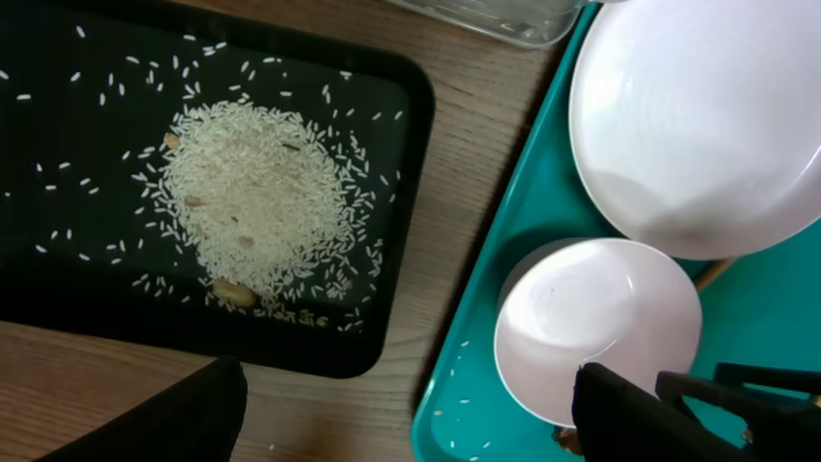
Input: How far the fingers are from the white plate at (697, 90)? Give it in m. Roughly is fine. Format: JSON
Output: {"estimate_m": 0.26}
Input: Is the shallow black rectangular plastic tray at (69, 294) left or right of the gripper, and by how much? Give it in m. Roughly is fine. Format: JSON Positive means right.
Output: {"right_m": -0.22}
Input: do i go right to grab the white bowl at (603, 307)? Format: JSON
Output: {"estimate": true}
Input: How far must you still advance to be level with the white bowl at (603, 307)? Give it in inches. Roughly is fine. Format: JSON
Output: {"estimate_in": 6}
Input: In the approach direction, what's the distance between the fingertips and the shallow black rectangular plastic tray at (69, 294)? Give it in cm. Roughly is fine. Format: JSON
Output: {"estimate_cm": 15}
